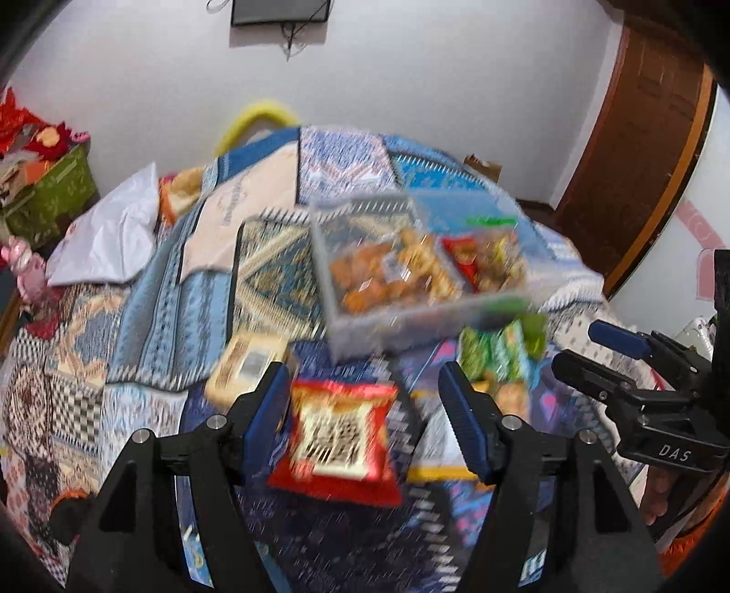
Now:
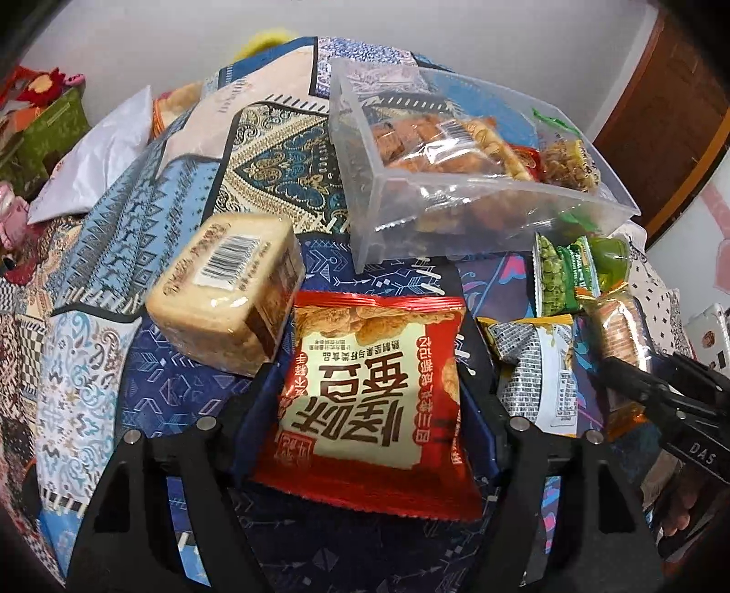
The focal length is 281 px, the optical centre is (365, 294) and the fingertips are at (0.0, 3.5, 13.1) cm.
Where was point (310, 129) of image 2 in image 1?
[296, 241]
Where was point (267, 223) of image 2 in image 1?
[272, 340]
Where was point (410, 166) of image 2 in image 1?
[360, 300]
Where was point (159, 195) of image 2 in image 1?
[187, 301]
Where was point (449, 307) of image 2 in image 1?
[386, 394]
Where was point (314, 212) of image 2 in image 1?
[304, 319]
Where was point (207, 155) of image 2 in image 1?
[220, 269]
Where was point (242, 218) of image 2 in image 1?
[256, 336]
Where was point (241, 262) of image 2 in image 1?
[260, 369]
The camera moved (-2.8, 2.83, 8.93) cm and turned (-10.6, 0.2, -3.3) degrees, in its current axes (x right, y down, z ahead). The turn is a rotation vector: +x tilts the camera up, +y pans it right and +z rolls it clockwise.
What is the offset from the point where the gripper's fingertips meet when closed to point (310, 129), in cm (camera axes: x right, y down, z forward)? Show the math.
Match in image 1: (296, 241)
Lens distortion: too large to triangulate
Estimated depth ≈ 24.3 cm
Right of the camera ≈ -5.6 cm
Down from the camera ≈ -16.6 cm
Offset = (right, down, depth) − fingertips = (-5.6, -16.6, 24.3) − (0.0, 3.5, 13.1) = (-5.6, -20.1, 11.2) cm
Between the fingers? no
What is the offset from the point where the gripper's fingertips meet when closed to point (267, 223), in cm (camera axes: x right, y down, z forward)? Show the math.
Match in image 1: (272, 340)
Lens distortion: too large to triangulate
Estimated depth ≈ 12.9 cm
Right of the camera ≈ -4.8 cm
Down from the camera ≈ -3.5 cm
Offset = (right, down, depth) − fingertips = (-4.8, -3.5, 12.9) − (0.0, 3.5, 13.1) = (-4.8, -7.0, -0.2) cm
Between the fingers? no
